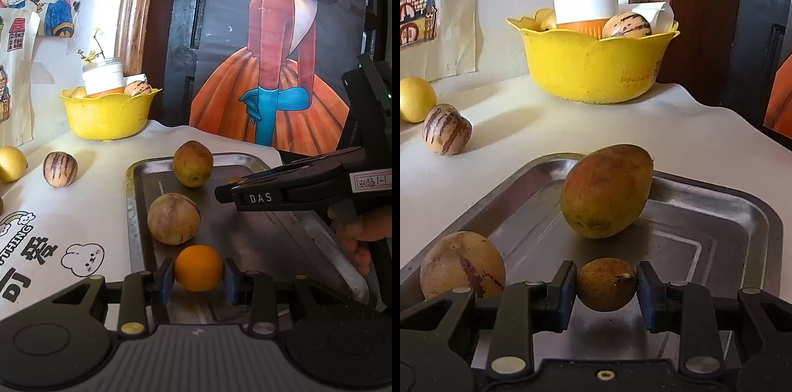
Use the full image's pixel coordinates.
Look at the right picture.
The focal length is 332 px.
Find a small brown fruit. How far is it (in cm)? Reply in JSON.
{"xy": [606, 283], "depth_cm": 12.2}
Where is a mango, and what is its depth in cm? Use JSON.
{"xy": [607, 190], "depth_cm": 18.7}
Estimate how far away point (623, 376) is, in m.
0.053
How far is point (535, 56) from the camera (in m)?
0.357
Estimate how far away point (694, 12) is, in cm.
45.6
